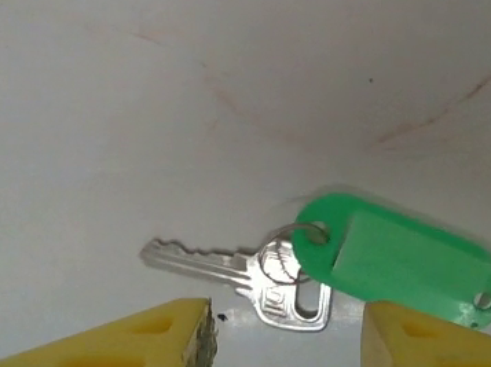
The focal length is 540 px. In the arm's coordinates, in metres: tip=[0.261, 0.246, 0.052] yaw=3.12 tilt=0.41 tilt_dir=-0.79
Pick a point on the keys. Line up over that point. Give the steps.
Keys: at (256, 275)
Where the gripper would land: (332, 249)
Offset right in the image ≈ -0.020 m
Offset up in the image ≈ -0.010 m
Image right, in the arm's axes = (cos(yaw), sin(yaw)) = (cos(3.12), sin(3.12)) = (-1.000, 0.022)
Image up, in the arm's axes = (-sin(yaw), cos(yaw)) = (-0.022, -1.000)
Move = offset right * image right + offset up * image up = -0.020 * (-1.000, 0.022) + (-0.010) * (-0.022, -1.000) = (0.020, 0.010) m
Target = tip + move = (0.261, 0.246) + (0.020, 0.010) = (0.281, 0.256) m
Length of the move = sqrt(0.020^2 + 0.010^2) = 0.022 m
Lined up before moving (within 0.02 m)? 0.022 >= 0.02, so no
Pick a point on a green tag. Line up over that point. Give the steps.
Green tag: at (400, 259)
Where the gripper would land: (332, 249)
Offset right in the image ≈ 0.016 m
Offset up in the image ≈ -0.001 m
Image right, in the arm's axes = (cos(yaw), sin(yaw)) = (cos(3.12), sin(3.12)) = (-1.000, 0.022)
Image up, in the arm's axes = (-sin(yaw), cos(yaw)) = (-0.022, -1.000)
Move = offset right * image right + offset up * image up = 0.016 * (-1.000, 0.022) + (-0.001) * (-0.022, -1.000) = (-0.016, 0.001) m
Target = tip + move = (0.261, 0.246) + (-0.016, 0.001) = (0.245, 0.247) m
Length of the move = sqrt((-0.016)^2 + 0.001^2) = 0.016 m
Lined up before moving (within 0.02 m)? 0.016 < 0.02, so yes
